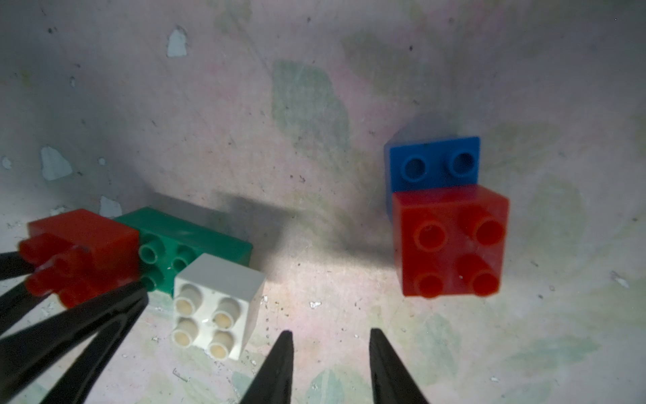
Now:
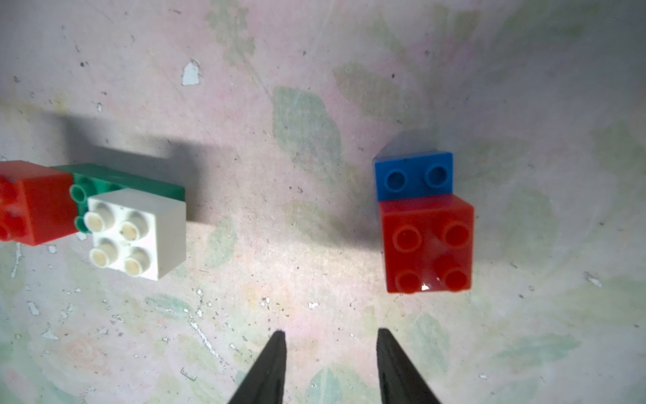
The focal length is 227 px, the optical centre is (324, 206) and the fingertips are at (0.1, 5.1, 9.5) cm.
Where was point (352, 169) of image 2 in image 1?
[361, 157]
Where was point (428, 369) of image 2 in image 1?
[436, 371]
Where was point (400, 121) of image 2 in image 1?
[417, 101]
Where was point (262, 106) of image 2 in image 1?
[259, 82]
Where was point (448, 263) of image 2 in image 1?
[477, 264]
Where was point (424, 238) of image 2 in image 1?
[449, 235]
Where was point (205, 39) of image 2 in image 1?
[194, 2]
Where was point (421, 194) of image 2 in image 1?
[442, 185]
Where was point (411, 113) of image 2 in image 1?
[430, 92]
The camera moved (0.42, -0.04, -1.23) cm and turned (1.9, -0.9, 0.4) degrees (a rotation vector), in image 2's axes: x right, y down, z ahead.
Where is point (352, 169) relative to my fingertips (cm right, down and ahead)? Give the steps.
Match in image 1: (361, 157)
Lens distortion: small
With the camera's turn undone = (361, 157) rotated by (-1.9, 0.9, -0.4) degrees = (364, 164)
Disparity in x = 364 - 352 = 12 px
Pixels from centre = 364 - 324 = 40 px
Depth = (focal length * move right - pixels from centre * move ahead) / disparity = (227 * 0.42 - 40 * (-1.23)) / 12 = (95.34 - (-49.2)) / 12 = 144.54 / 12 = 12.0 cm
Right of the camera ~ 1.5 cm
Down from the camera ~ -1.8 cm
Offset = (right, down, depth) - fingertips = (1.5, -1.8, 12.0) - (0.1, 5.1, 9.5) = (1.4, -6.9, 2.5) cm
Between the fingers? no
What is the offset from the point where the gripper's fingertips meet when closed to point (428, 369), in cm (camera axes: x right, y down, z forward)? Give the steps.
Match in image 1: (436, 371)
Lens distortion: small
With the camera's turn undone = (436, 371) rotated by (-1.9, 0.9, -0.4) degrees = (445, 383)
Disparity in x = 445 - 428 = 17 px
Pixels from centre = 445 - 324 = 121 px
Depth = (focal length * move right - pixels from centre * move ahead) / disparity = (227 * 0.42 - 121 * (-1.23)) / 17 = (95.34 - (-148.83)) / 17 = 244.17 / 17 = 14.4 cm
Right of the camera ~ 6.6 cm
Down from the camera ~ 9.7 cm
Offset = (right, down, depth) - fingertips = (6.6, 9.7, 14.4) - (0.1, 5.1, 9.5) = (6.5, 4.6, 4.9) cm
Between the fingers? no
